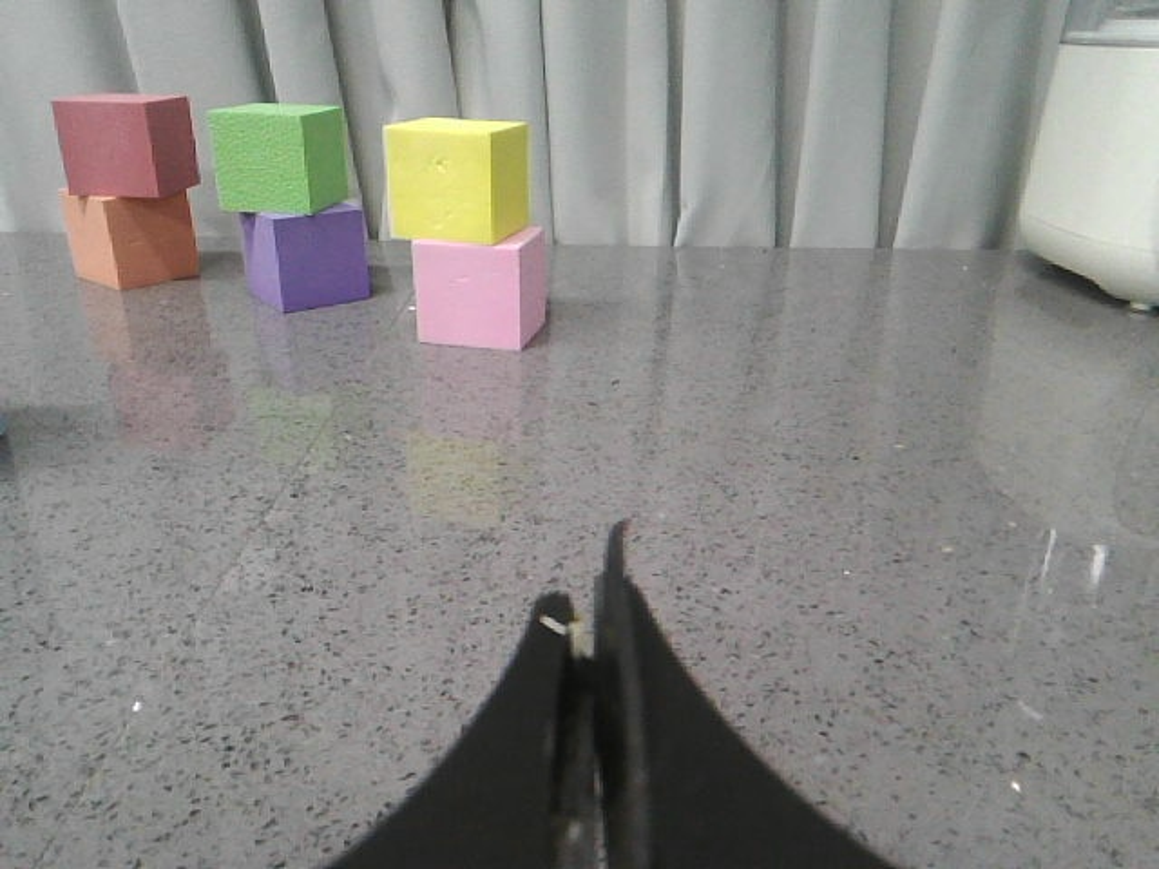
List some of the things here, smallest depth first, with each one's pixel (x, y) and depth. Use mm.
- yellow cube: [448, 180], 480 mm
- pink cube: [475, 296], 501 mm
- green cube: [276, 158], 541 mm
- purple cube: [292, 263], 558 mm
- red cube: [122, 145], 570 mm
- white plastic container: [1089, 207], 591 mm
- orange cube: [124, 243], 596 mm

